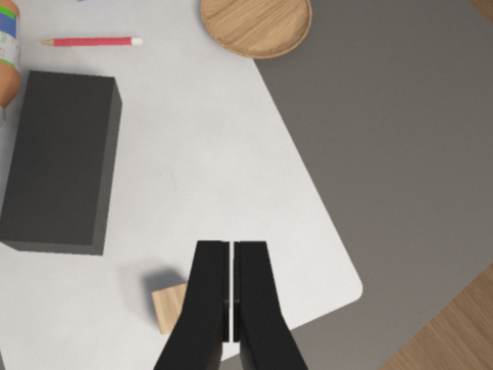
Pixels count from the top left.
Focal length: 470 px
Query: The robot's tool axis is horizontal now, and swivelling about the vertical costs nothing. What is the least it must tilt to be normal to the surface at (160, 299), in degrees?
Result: ~90°.
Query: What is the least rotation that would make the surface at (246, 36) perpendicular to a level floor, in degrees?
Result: ~90°.
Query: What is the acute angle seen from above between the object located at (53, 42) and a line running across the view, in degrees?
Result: ~5°.
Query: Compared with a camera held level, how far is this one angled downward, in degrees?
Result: ~71°.
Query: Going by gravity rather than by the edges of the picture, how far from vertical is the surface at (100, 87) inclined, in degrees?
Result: ~90°.
